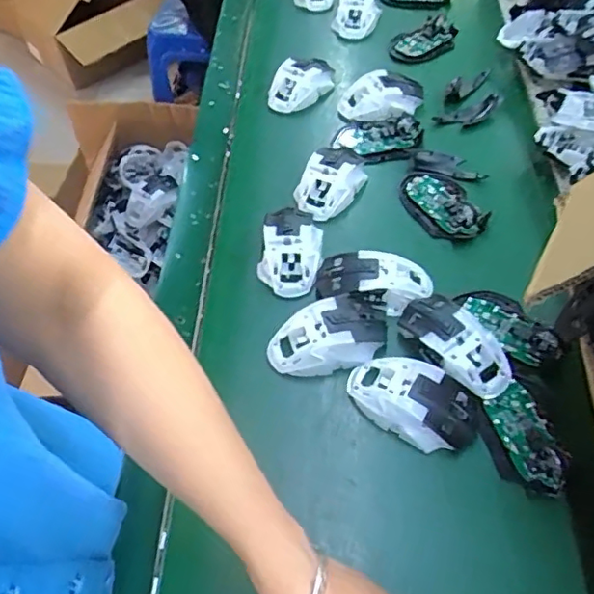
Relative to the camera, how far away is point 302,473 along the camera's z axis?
0.502m

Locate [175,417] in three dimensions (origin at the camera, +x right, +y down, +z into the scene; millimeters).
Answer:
(-68, 67, 324)

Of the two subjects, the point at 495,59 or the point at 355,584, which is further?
the point at 495,59

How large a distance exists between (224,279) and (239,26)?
47.7 centimetres

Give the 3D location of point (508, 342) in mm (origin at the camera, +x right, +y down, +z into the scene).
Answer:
(203, 44, 555)

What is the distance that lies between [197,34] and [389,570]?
1.344 meters

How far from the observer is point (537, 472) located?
0.479 m

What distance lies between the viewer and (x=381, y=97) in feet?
2.461

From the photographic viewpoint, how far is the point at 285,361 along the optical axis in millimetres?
551

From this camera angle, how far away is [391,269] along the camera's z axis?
0.589 metres

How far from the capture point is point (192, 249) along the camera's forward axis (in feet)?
2.127

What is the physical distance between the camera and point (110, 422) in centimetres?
33.4

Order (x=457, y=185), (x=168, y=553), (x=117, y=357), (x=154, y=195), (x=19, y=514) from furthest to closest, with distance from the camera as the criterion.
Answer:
(x=154, y=195)
(x=457, y=185)
(x=168, y=553)
(x=117, y=357)
(x=19, y=514)

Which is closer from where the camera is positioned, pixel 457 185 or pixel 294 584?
pixel 294 584

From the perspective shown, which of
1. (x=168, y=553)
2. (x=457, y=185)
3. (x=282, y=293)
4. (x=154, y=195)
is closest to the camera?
(x=168, y=553)

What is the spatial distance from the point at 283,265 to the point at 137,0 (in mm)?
1691

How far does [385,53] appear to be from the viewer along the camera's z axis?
85.2 cm

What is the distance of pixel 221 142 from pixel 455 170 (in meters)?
0.302

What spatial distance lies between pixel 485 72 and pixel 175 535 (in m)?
0.699

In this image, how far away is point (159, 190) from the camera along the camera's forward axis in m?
1.052

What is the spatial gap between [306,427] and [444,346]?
0.478ft

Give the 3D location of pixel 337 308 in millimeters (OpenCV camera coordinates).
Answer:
(38, 11, 557)
